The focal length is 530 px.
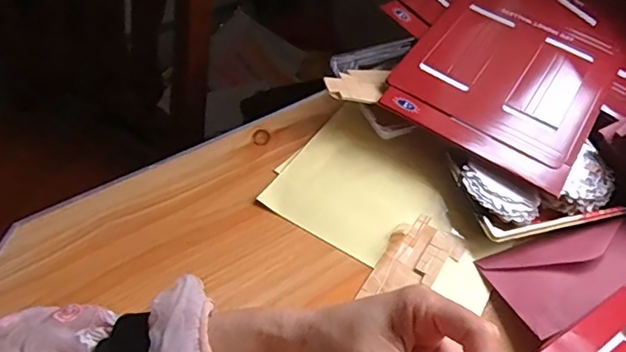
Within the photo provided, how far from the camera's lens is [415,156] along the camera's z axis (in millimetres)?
522

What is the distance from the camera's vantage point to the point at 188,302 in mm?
328

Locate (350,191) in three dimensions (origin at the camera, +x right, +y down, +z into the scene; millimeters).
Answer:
(38, 15, 506)

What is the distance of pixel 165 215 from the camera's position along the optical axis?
47.5 centimetres

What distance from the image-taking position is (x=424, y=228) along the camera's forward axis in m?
0.480

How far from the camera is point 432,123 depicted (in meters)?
0.522

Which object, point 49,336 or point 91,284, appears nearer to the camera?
point 49,336

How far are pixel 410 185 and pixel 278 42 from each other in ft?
2.788

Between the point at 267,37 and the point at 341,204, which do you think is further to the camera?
the point at 267,37

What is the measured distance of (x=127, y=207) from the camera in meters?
0.478

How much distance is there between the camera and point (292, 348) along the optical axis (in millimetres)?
313

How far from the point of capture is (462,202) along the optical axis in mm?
496

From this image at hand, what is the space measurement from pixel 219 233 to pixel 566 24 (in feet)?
1.582

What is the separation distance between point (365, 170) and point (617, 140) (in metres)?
0.246

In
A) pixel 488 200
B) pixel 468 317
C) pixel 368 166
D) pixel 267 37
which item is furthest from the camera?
pixel 267 37

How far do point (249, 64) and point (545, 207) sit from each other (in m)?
0.926

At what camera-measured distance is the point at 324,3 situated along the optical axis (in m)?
1.223

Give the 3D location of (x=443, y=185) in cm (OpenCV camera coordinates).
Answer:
(12.9, 1.0, 50.6)

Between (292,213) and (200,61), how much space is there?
39.4 cm

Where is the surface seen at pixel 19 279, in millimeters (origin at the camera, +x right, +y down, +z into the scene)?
(-228, 82, 430)

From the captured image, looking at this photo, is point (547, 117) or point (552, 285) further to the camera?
point (547, 117)

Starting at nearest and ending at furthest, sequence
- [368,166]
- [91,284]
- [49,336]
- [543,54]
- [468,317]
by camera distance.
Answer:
[468,317], [49,336], [91,284], [368,166], [543,54]

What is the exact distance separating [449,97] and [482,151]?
0.070m
